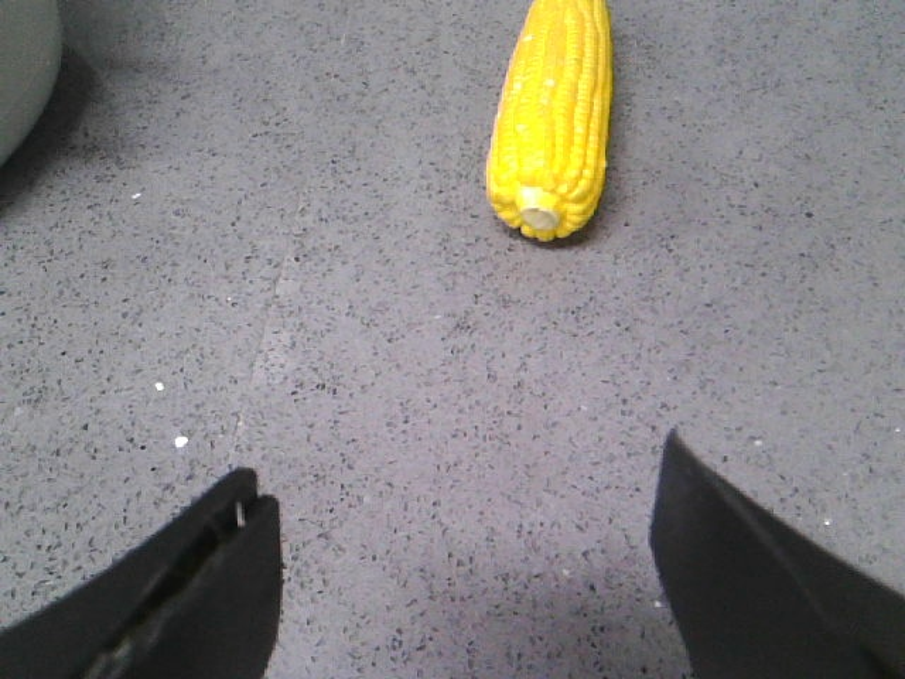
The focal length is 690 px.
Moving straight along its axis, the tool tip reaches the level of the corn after 20.4 cm.
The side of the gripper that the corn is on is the right.
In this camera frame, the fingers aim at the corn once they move up.
